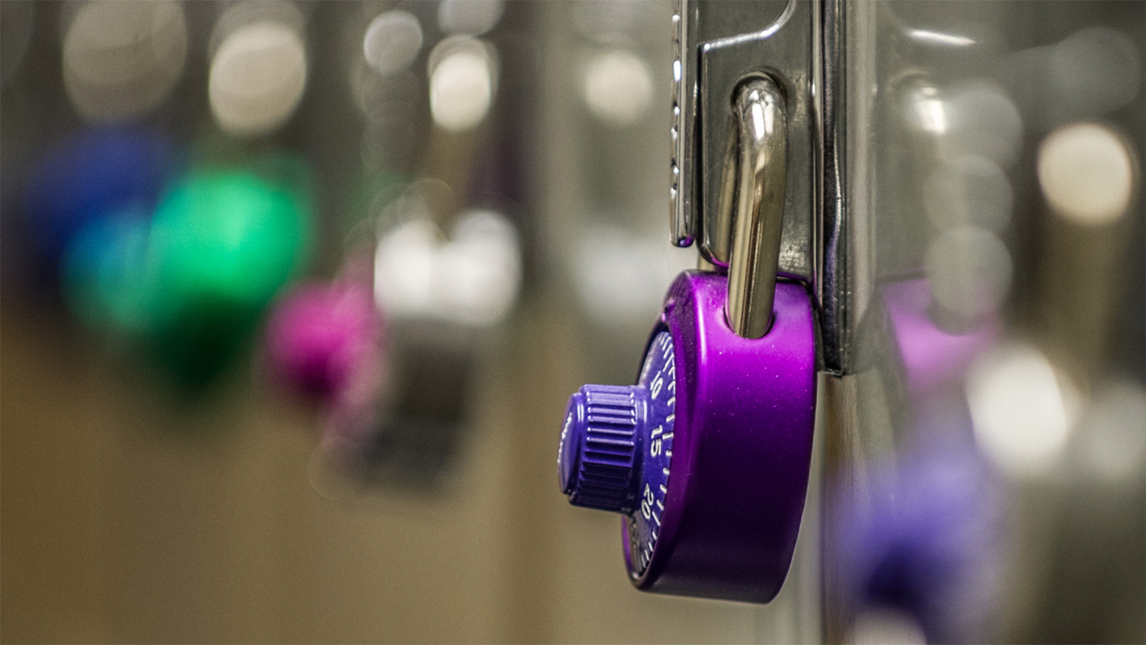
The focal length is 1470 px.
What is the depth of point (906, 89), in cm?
20.7
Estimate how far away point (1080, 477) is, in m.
0.186
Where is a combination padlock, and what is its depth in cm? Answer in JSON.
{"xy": [713, 394], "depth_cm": 20.7}
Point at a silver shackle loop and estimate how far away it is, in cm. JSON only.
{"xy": [754, 204], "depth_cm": 20.8}
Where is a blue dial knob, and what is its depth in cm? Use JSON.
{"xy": [623, 448], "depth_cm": 22.8}
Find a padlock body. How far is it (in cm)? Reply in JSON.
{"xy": [733, 445], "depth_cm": 20.7}
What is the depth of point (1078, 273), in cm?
18.5
